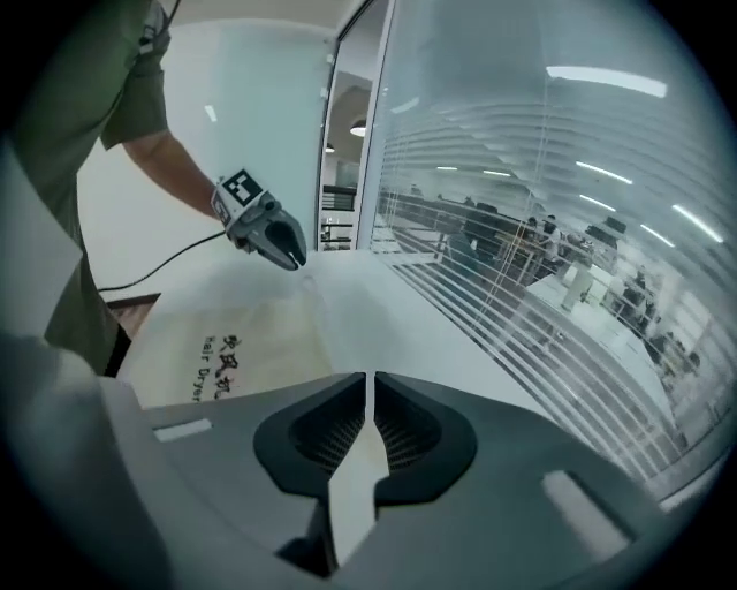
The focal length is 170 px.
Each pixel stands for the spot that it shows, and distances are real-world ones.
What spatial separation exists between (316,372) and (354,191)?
192.6 cm

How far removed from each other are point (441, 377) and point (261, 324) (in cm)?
30.8

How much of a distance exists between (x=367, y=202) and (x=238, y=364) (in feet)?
2.11

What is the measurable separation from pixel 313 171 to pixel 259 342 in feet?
4.90

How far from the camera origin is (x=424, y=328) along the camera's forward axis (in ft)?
1.07

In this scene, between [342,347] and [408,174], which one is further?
[408,174]

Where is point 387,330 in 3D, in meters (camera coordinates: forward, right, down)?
(0.311, 0.032, 0.072)

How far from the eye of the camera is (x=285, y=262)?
283 mm

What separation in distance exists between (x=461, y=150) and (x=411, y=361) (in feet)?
1.44

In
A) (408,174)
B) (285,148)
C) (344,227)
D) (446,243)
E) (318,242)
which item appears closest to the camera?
(446,243)

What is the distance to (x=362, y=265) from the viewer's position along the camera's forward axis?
1.737ft

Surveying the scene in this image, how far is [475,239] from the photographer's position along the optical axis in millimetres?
308

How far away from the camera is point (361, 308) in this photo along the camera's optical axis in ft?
1.16

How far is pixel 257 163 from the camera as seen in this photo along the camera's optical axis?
1015mm

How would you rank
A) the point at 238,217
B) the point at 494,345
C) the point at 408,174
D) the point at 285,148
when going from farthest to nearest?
the point at 285,148 → the point at 408,174 → the point at 494,345 → the point at 238,217

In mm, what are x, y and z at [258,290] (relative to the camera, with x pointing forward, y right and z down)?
(351, -250, 1)

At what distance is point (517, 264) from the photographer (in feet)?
0.79

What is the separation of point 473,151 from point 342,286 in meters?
0.42

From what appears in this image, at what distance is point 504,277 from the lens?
263mm

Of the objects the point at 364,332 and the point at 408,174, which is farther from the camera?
the point at 408,174

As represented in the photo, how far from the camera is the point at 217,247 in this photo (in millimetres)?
1030

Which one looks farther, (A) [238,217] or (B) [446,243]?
(B) [446,243]

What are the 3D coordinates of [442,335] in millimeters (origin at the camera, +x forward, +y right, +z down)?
(314, 140, 87)
